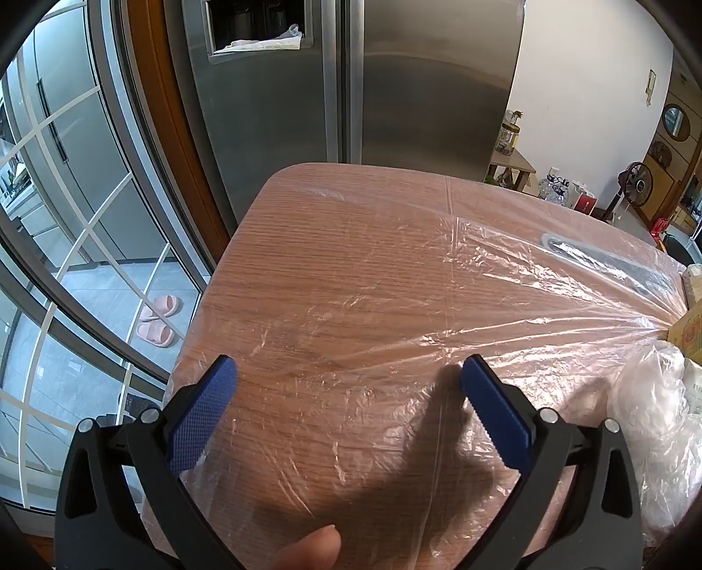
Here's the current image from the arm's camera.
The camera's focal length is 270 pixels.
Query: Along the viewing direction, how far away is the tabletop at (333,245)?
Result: 157 mm.
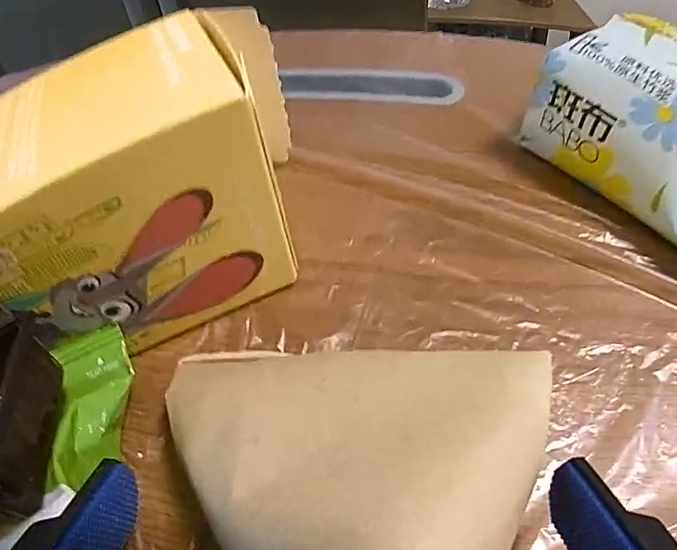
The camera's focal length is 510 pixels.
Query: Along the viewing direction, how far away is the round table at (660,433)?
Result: 126 mm.
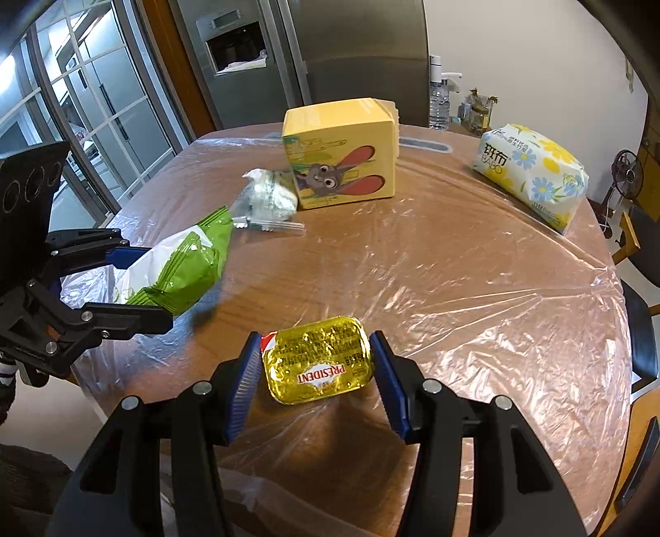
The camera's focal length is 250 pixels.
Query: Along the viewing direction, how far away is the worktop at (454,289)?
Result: 153 mm.
